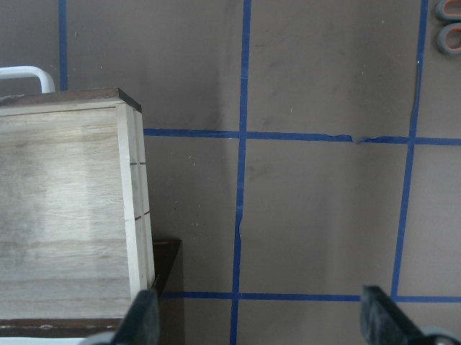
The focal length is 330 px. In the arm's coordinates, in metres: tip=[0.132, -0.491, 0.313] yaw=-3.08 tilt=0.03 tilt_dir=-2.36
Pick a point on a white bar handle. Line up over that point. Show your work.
White bar handle: at (18, 71)
Spot straight below the gripper: (236, 196)
Offset right in the image ≈ -0.210 m
Offset up in the image ≈ 0.148 m
Image right, in the arm's axes = (cos(yaw), sin(yaw)) = (cos(-3.08), sin(-3.08)) = (-0.998, -0.062)
Image up, in the arm's axes = (-sin(yaw), cos(yaw)) = (0.062, -0.998)
Move = offset right · image right + offset up · image up = -0.210 · (-0.998, -0.062) + 0.148 · (0.062, -0.998) = (0.219, -0.135) m
New position = tip + move = (0.132, -0.491) + (0.219, -0.135) = (0.351, -0.626) m
Distance to move = √(0.219² + (-0.135)²) = 0.257 m
Lined up before the move (within 0.02 m)? 0.257 ≥ 0.02, so no
